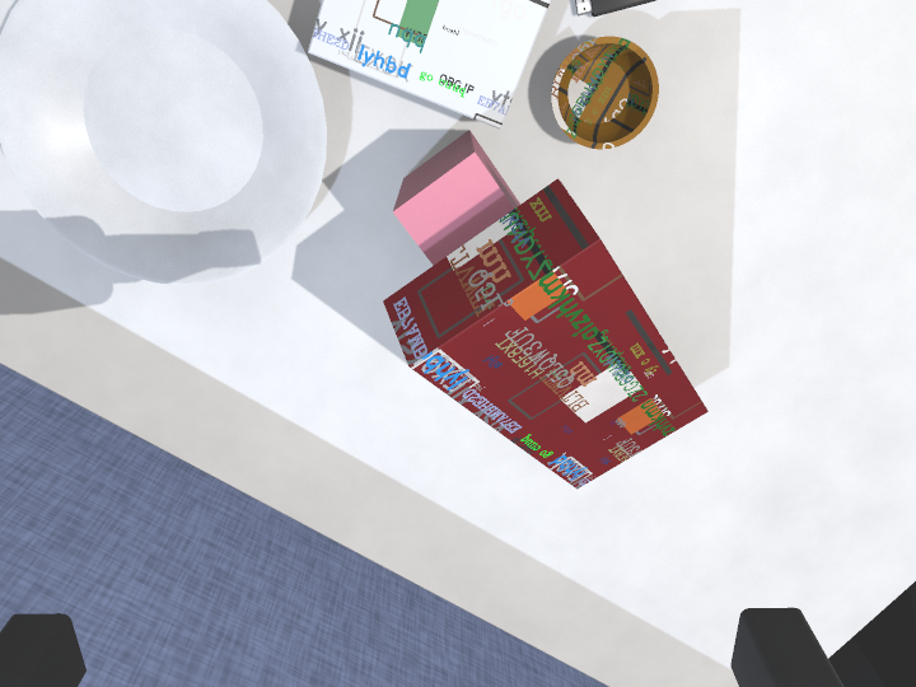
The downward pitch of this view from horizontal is 68 deg.
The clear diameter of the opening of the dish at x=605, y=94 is 1.8 inches.
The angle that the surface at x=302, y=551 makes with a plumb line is 0 deg.
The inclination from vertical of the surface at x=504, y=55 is 90 deg.
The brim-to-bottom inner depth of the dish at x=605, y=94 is 0.7 inches.
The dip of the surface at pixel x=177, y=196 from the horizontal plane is 0 deg.
